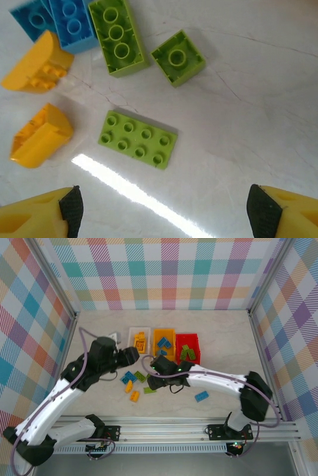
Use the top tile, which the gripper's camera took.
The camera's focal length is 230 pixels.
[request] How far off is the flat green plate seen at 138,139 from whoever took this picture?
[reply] 19.6cm.
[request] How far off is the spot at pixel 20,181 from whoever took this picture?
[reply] 23.0cm.
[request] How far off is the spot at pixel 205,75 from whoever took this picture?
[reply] 19.4cm.
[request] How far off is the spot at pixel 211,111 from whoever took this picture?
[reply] 19.3cm.
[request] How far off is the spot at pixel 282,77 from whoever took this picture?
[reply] 18.2cm.
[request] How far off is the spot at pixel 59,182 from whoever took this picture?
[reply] 22.2cm.
